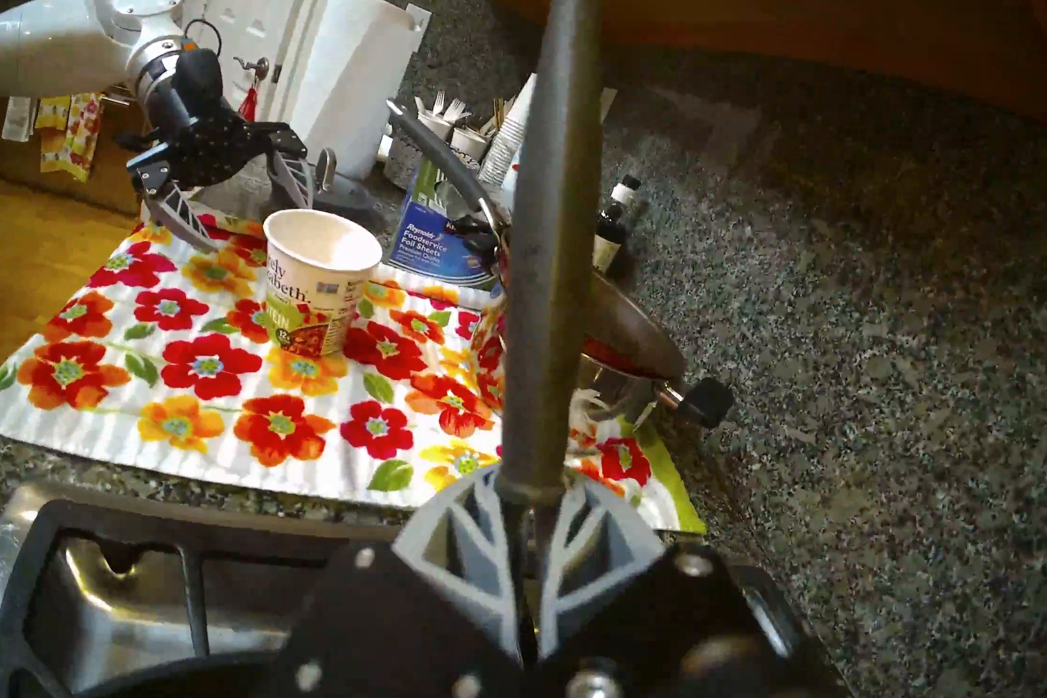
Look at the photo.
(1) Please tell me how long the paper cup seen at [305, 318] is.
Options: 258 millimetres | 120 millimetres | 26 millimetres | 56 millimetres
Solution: 120 millimetres
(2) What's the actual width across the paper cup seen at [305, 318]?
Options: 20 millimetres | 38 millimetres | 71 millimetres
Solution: 71 millimetres
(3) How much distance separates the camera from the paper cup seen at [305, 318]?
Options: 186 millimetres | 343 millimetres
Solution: 343 millimetres
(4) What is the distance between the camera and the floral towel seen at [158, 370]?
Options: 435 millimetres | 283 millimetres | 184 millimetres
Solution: 283 millimetres
